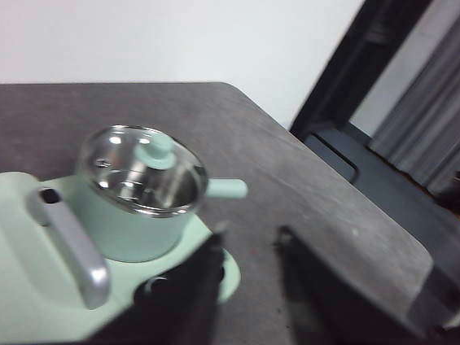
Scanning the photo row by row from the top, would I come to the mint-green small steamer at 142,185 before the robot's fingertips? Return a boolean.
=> True.
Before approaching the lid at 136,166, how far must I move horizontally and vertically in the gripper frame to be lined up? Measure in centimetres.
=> To center the lid at 136,166 on the tool axis, the gripper moves 14.4 centimetres left and 10.8 centimetres down.
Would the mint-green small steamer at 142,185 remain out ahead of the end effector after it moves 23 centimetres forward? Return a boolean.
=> True
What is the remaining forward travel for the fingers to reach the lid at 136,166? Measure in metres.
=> 0.317 metres along the approach axis.
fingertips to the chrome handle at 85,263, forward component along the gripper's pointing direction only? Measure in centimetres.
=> About 18.5 centimetres, forward only.
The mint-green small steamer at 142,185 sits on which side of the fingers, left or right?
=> Going by the photo, left.
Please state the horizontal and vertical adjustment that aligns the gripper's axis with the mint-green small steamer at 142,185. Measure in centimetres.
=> It's 13.2 centimetres left and 12.4 centimetres down in the gripper's frame.
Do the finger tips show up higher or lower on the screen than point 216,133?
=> The finger tips are lower in the frame.
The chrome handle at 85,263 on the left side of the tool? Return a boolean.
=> True
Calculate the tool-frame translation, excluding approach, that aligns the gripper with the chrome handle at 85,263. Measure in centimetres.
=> In the gripper's own frame, pointing the fingers straight at the chrome handle at 85,263 calls for a shift of 15.7 centimetres left and 15.1 centimetres down.
